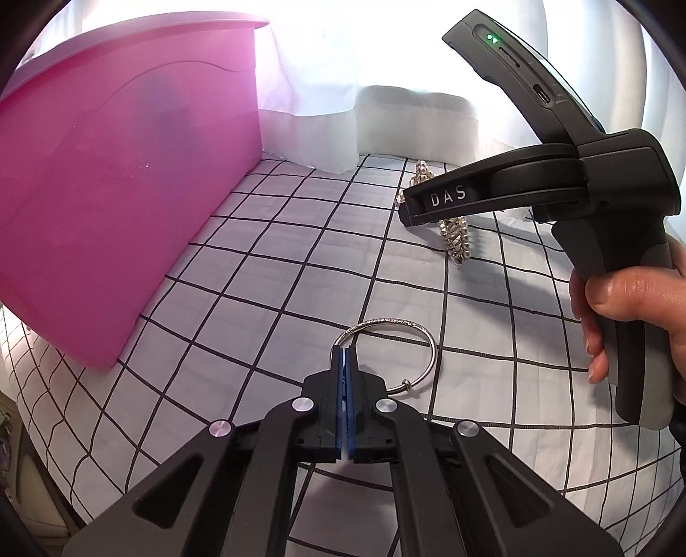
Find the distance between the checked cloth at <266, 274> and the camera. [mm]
178 millimetres
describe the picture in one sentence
A wrist or gripper camera looks over black jaws at a white grid-patterned cloth with a silver hoop, a pink plastic bin on the left, and a hand holding a black device marked DAS by a shiny chain-like item on the right.
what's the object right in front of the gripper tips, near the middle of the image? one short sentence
It's a thin silver-coloured ring-shaped bangle.
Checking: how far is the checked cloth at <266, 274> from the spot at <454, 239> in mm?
137 millimetres
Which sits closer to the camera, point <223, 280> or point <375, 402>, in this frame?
point <375, 402>
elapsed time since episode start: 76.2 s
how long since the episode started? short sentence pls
It has been 76.2 s since the episode started.
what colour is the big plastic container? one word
Pink
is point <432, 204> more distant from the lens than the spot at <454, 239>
no
